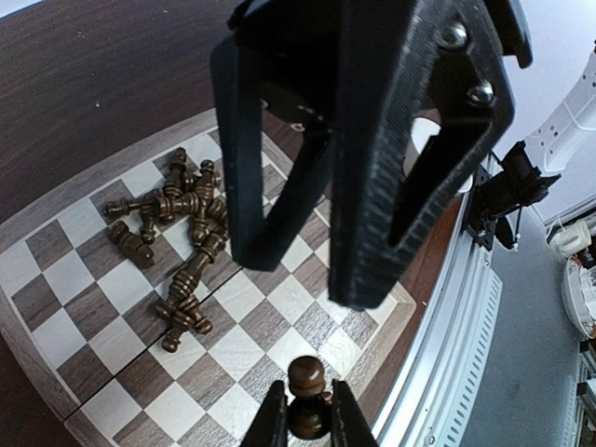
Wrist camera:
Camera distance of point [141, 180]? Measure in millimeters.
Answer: 225 mm
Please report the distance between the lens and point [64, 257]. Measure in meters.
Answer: 0.176 m
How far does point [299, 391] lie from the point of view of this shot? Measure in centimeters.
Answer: 8.2 cm
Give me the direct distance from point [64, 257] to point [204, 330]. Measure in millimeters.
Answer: 114 mm
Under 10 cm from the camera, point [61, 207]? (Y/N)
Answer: N
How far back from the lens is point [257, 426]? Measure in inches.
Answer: 2.6 in
